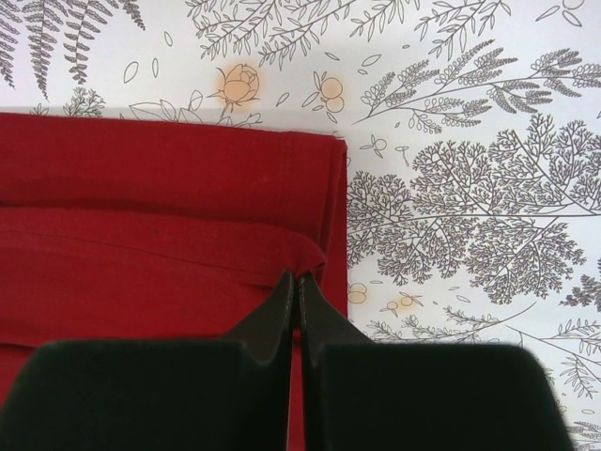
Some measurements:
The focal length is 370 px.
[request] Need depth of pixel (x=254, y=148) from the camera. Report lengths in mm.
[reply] Around 184 millimetres.
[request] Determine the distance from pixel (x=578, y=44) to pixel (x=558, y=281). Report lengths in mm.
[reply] Around 124 millimetres.
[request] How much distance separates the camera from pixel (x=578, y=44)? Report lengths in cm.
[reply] Around 16.0 centimetres.
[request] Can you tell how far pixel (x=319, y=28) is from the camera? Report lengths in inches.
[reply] Around 6.6 inches.
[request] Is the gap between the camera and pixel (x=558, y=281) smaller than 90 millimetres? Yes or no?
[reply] No.
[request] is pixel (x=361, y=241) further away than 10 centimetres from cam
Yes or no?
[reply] Yes.
